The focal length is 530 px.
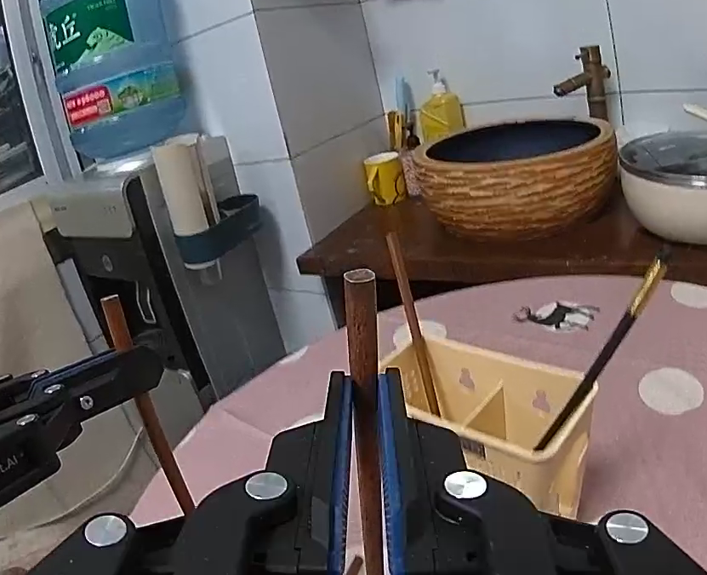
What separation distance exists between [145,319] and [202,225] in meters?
0.29

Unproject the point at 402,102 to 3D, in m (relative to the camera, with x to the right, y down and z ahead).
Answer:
(0.118, -0.443, 1.200)

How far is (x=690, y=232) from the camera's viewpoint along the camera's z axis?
2.149ft

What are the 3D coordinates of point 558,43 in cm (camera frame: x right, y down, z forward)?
(45.2, -53.1, 99.9)

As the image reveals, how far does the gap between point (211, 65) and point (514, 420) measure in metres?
0.94

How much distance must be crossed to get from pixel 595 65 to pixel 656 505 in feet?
2.87

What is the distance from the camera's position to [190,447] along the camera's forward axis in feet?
1.85

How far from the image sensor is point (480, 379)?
1.163ft

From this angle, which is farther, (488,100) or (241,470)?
(488,100)

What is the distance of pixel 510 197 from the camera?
2.589 feet

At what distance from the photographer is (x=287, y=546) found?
72 millimetres

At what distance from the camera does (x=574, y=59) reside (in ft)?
3.27

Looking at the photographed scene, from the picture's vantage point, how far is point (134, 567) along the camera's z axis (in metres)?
0.07

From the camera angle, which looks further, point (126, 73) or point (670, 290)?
point (126, 73)

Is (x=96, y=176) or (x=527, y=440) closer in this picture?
(x=527, y=440)

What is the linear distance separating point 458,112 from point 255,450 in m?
0.93

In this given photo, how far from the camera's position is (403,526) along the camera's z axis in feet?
0.25
